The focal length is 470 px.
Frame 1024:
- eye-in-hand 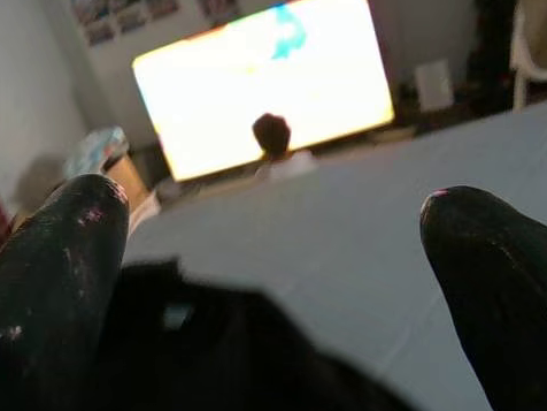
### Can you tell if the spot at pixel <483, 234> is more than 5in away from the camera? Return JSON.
{"value": false}

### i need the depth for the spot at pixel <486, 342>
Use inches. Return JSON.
{"value_in": 3.2}

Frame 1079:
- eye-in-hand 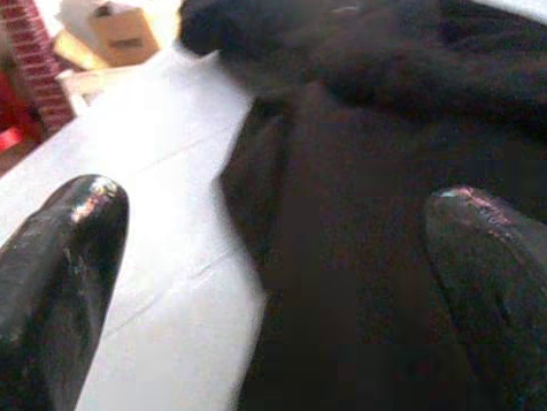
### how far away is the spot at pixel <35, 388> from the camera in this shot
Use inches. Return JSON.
{"value_in": 2.4}

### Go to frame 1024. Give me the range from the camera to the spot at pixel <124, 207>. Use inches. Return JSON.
{"value_in": 3.8}

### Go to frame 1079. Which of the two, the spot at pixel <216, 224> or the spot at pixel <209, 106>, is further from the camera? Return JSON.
{"value": "spot at pixel <209, 106>"}

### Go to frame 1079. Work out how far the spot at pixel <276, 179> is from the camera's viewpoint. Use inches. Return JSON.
{"value_in": 7.7}

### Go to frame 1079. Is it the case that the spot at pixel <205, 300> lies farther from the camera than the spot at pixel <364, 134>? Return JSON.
{"value": false}

